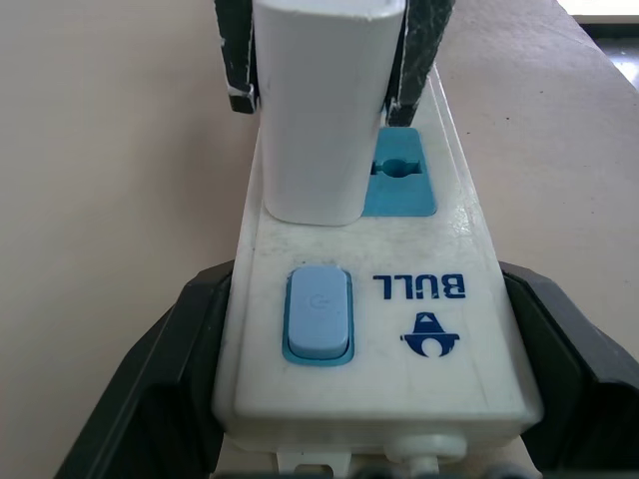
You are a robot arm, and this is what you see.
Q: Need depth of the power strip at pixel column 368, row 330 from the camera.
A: 7.7 cm
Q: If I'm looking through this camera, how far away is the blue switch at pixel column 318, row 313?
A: 7.6 cm
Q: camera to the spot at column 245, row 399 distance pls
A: 6.7 cm
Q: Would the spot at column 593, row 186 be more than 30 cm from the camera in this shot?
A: no
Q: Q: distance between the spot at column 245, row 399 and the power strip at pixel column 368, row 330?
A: 2.6 cm
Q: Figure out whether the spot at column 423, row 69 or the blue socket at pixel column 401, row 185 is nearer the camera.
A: the spot at column 423, row 69
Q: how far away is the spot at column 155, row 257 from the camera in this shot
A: 11.9 cm
